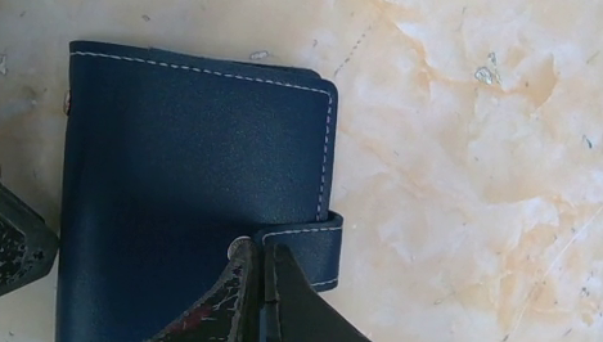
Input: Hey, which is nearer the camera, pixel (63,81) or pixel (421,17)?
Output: The nearer one is pixel (63,81).
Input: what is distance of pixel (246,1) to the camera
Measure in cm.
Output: Estimated at 16.8 cm.
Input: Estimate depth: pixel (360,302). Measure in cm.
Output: About 19.1 cm.
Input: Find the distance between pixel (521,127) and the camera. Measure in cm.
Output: I'd estimate 21.3 cm.
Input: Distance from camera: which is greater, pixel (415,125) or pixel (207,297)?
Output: The farther one is pixel (415,125).
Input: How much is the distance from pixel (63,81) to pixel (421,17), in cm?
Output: Straight line: 11.8 cm.
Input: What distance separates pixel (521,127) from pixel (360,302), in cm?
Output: Best guess: 9.0 cm.
